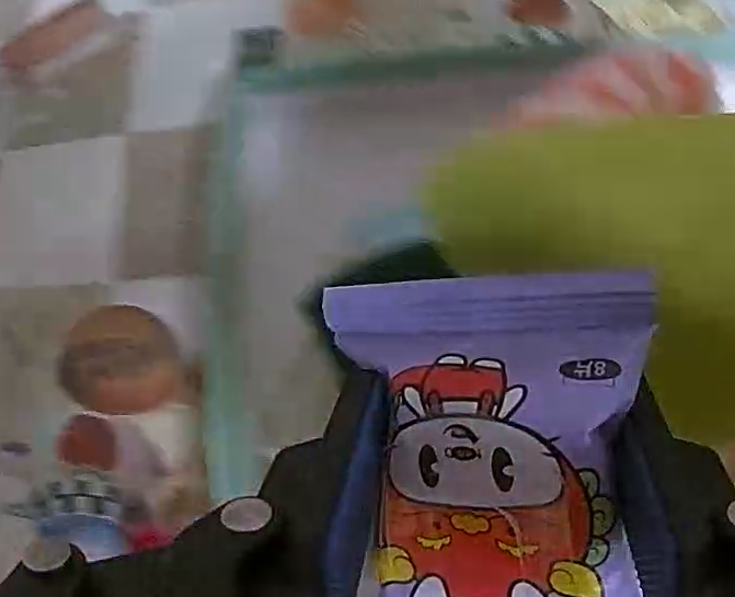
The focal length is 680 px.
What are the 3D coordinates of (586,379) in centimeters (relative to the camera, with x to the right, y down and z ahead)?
(3.4, 1.3, 10.3)

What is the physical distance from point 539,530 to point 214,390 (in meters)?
0.121

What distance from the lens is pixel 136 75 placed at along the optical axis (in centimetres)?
26.1

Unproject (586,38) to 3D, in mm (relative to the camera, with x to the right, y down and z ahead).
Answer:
(86, -104, 244)

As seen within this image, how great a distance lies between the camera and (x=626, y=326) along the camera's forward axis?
0.331ft

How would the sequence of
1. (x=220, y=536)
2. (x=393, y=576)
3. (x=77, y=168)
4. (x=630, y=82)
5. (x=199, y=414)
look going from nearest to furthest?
(x=220, y=536) < (x=393, y=576) < (x=630, y=82) < (x=199, y=414) < (x=77, y=168)

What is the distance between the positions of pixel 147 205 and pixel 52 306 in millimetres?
55

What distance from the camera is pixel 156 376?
0.754ft

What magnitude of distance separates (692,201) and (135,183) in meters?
0.204

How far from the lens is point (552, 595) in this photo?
3.67 inches

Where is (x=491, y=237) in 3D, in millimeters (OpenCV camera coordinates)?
(24, -12, 131)

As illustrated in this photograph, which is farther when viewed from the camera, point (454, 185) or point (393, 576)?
point (454, 185)

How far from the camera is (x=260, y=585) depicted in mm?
76

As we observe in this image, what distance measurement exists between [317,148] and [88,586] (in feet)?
0.614

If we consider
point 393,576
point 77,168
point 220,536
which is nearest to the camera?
point 220,536

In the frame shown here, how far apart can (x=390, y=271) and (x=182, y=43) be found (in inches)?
6.30

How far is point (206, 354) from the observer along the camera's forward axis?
0.755 feet

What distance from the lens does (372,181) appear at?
234 mm

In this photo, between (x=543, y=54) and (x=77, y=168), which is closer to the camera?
(x=543, y=54)

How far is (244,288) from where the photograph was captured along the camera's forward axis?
23.0cm

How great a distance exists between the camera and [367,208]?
0.232 meters

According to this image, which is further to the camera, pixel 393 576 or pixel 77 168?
pixel 77 168

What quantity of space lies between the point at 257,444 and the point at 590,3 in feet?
0.702
